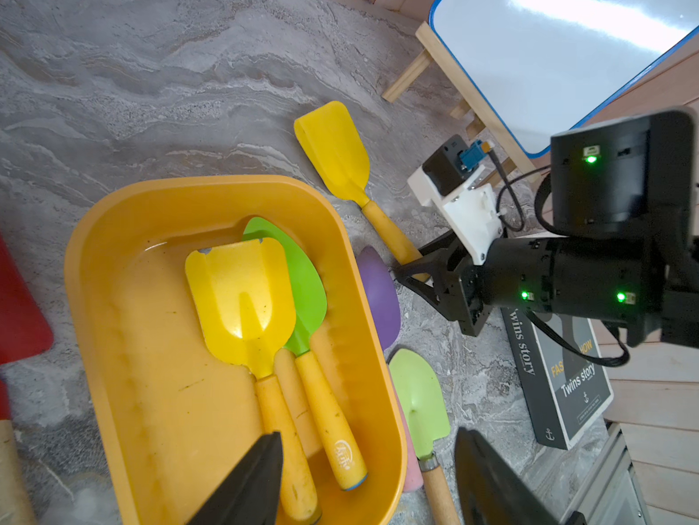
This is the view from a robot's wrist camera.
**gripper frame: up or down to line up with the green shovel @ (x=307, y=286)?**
Down

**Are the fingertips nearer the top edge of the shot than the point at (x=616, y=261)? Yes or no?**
No

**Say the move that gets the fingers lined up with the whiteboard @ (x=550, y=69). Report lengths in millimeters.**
Right by 197 millimetres; up by 126 millimetres

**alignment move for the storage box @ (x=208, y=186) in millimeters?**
Left by 101 millimetres; up by 48 millimetres

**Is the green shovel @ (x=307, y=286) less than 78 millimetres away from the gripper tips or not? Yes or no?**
No

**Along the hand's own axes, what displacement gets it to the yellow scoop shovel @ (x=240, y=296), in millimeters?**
Left by 95 millimetres; down by 27 millimetres; forward by 129 millimetres

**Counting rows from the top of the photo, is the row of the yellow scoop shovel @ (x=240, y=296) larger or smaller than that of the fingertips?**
Smaller

